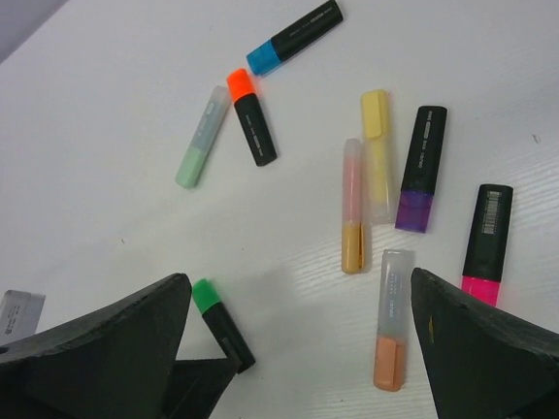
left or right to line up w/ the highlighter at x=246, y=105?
left
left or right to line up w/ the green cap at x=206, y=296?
left
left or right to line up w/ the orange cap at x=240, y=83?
left
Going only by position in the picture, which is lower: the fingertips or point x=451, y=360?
point x=451, y=360
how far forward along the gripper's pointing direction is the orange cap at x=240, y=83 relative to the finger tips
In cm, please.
29.1 cm
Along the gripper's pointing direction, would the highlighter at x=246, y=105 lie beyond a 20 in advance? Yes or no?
no
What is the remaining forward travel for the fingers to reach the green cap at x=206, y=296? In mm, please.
127 mm
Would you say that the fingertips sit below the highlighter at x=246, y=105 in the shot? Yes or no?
yes
